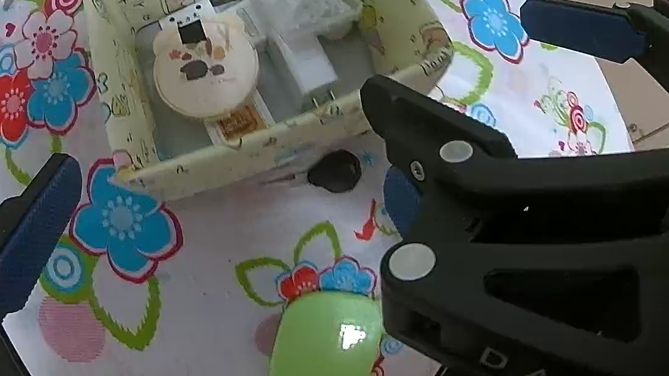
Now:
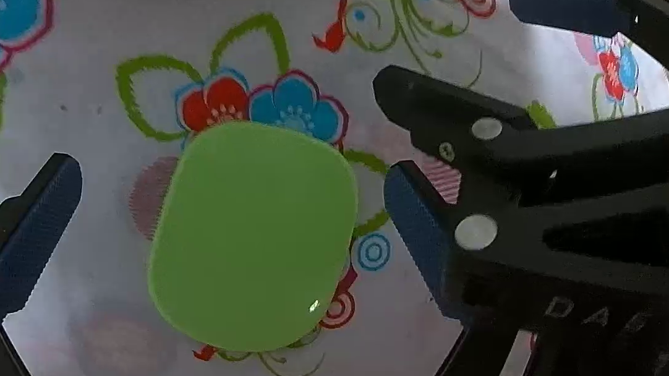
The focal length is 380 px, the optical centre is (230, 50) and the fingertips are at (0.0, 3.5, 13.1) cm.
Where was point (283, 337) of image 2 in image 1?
out of view
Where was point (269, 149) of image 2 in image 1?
[333, 304]
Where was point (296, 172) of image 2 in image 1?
[348, 314]
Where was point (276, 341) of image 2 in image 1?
out of view
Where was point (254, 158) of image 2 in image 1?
[325, 310]
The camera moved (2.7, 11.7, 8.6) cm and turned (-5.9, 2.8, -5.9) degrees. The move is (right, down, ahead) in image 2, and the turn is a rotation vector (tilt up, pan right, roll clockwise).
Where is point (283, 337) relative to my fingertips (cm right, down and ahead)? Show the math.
In image 1: out of view, so can't triangulate
Estimated depth ≈ 11.3 cm
Right of the camera ≈ 2.0 cm
Down from the camera ≈ 10.9 cm
Offset = (right, down, depth) - fingertips = (2.0, 10.9, 11.3) - (0.0, 3.5, 13.1) = (2.0, 7.4, -1.8) cm
If I closed now, would that point be between the fingertips? no
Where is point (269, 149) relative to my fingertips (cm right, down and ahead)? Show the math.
In image 1: (333, 304)
Lens distortion: too large to triangulate
Estimated depth ≈ 14.1 cm
Right of the camera = (x - centre x) · depth / focal length = (269 - 230) · 14.1 / 380 = 1.4 cm
Down from the camera = (y - centre y) · depth / focal length = (149 - 50) · 14.1 / 380 = 3.7 cm
Offset = (right, down, depth) - fingertips = (1.4, 3.7, 14.1) - (0.0, 3.5, 13.1) = (1.4, 0.2, 1.0) cm
If I closed now, would that point be between the fingertips? maybe
